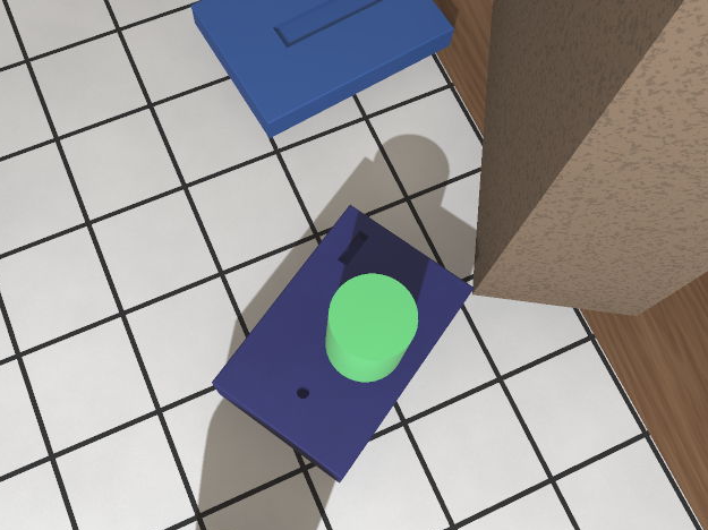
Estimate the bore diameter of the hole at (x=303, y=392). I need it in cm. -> ~0.4 cm
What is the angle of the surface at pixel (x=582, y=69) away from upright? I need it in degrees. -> ~0°
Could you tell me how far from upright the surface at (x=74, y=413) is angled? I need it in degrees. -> ~90°
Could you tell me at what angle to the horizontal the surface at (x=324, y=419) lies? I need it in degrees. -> ~0°
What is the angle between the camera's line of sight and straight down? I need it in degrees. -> ~19°
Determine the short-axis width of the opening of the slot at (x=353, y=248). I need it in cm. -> ~0.4 cm
